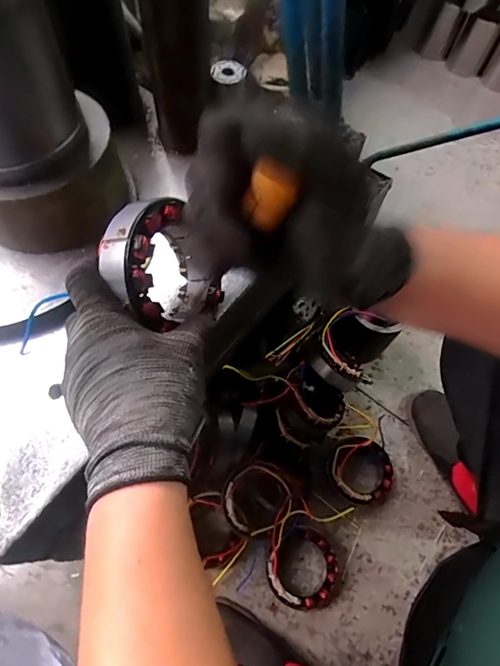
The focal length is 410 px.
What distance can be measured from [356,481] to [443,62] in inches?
55.58

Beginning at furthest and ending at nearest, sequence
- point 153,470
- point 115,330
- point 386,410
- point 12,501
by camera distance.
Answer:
1. point 386,410
2. point 12,501
3. point 115,330
4. point 153,470

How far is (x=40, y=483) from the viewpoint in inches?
12.63

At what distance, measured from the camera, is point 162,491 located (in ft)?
0.728

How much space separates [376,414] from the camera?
817 millimetres

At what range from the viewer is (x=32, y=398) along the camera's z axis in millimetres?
351

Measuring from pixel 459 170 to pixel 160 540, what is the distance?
125.8 centimetres

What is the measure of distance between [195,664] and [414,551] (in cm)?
63.6

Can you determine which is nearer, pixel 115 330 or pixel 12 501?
pixel 115 330

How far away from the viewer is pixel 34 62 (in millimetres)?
296

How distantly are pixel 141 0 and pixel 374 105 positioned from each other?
47.11 inches

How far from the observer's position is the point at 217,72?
0.445 metres

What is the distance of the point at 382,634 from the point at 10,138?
2.655 feet

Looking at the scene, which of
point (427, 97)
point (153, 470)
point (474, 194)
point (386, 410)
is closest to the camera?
point (153, 470)

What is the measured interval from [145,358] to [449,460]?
0.661 m

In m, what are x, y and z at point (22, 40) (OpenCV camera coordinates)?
(-0.156, -0.200, 0.284)

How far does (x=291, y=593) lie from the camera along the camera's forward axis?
649mm

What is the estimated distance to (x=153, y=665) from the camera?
7.16 inches

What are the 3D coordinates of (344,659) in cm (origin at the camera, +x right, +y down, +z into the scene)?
(14.5, 50.2, 63.5)

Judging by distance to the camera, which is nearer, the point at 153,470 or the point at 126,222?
the point at 153,470

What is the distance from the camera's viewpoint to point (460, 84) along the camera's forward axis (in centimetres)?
132.2

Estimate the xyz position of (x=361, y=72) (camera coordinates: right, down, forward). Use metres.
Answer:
(0.363, -0.845, 1.344)

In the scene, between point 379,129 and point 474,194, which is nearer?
point 474,194
